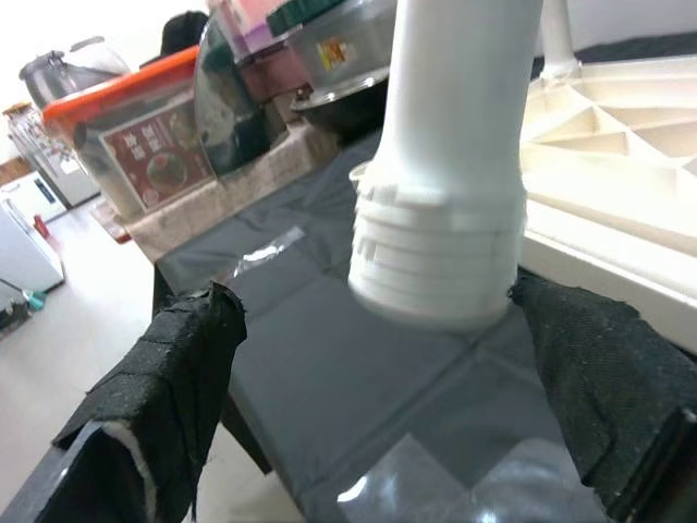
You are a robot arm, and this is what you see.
- the point at (303,482) vs the point at (416,277) farther: point at (303,482)
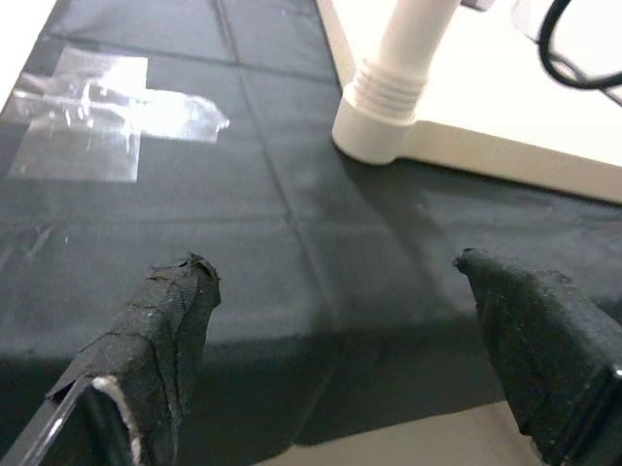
- the point at (330,191) vs the point at (24,305) farther: point at (330,191)
